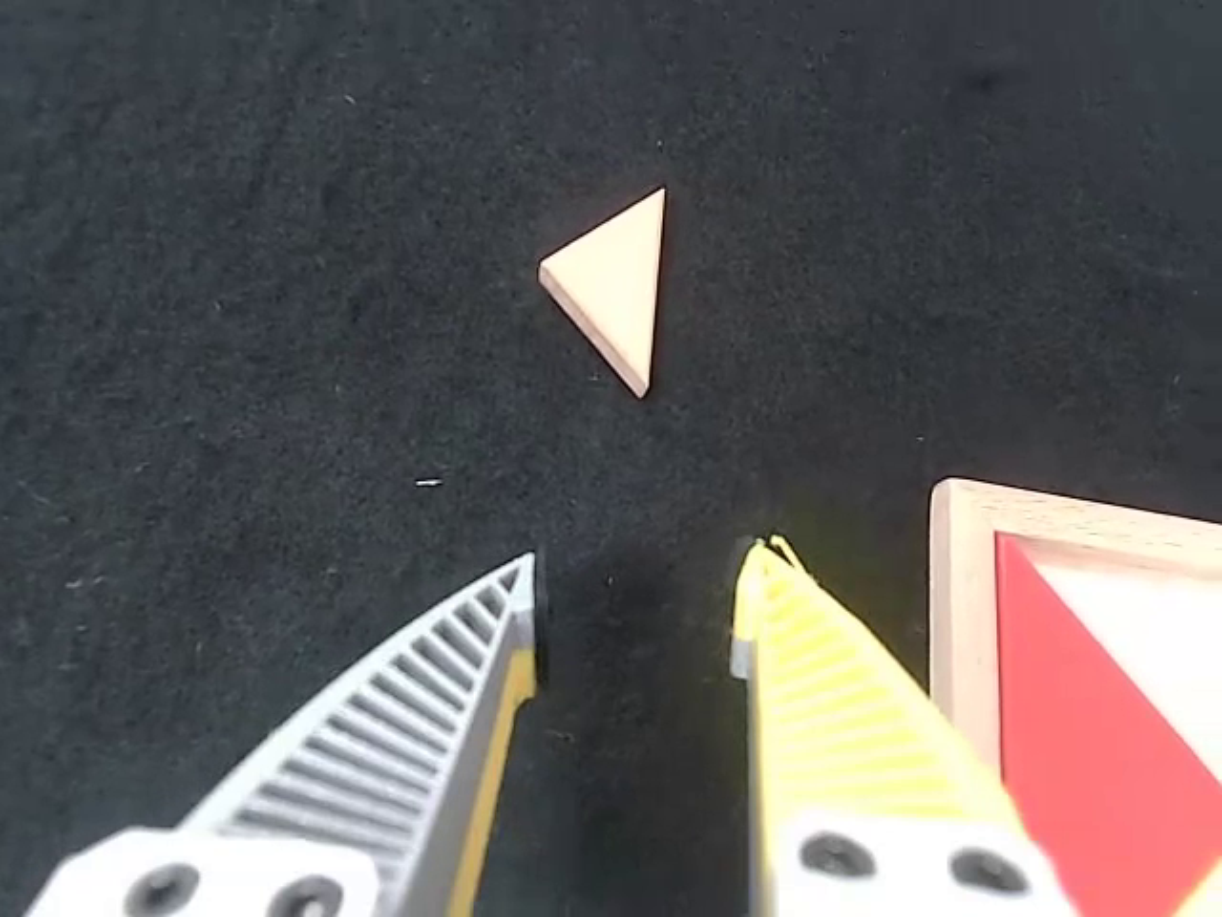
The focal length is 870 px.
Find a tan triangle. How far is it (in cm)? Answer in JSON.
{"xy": [613, 287], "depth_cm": 18.5}
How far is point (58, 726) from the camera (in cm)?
14.8
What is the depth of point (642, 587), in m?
0.170
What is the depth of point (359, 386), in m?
0.176
